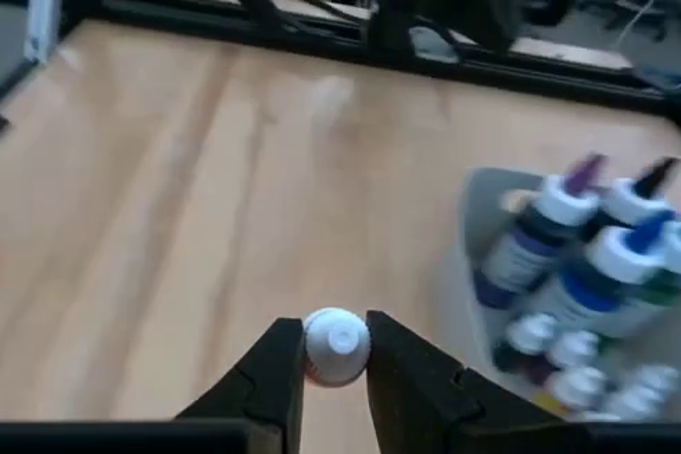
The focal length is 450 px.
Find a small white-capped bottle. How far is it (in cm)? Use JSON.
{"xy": [336, 343], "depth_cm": 8.9}
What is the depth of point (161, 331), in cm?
26.7
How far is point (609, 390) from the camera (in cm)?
27.5
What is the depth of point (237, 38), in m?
0.52
